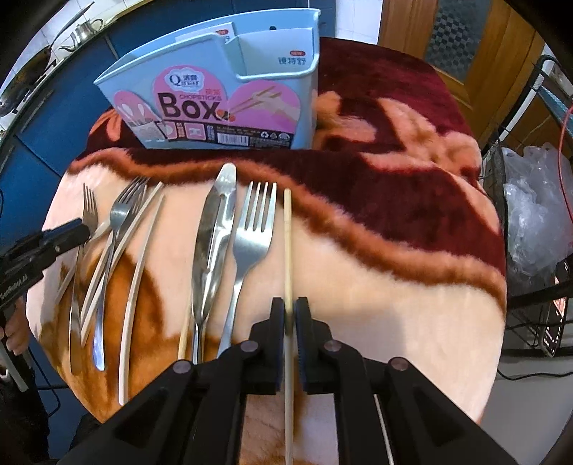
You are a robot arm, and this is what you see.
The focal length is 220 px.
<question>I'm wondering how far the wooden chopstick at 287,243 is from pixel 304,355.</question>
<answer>0.075 m</answer>
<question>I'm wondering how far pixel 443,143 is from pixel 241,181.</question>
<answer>0.198 m</answer>
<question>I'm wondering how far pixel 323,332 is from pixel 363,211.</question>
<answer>0.087 m</answer>
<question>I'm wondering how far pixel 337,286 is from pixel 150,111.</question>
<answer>0.198 m</answer>
